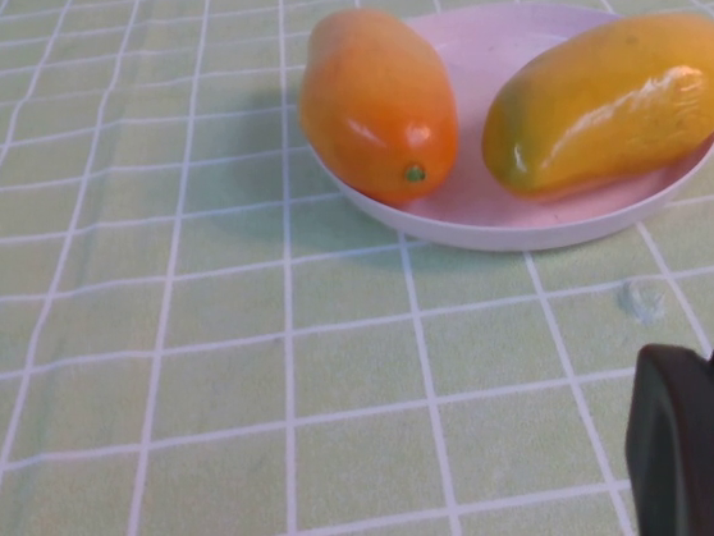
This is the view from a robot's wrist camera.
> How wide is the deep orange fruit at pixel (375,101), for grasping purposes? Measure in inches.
Approx. 2.5 in
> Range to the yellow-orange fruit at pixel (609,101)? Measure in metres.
Approx. 0.279 m
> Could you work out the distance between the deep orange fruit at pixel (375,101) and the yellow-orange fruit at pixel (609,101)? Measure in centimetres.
Approx. 8.5 cm
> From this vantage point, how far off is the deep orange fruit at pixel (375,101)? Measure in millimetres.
Approx. 289 mm
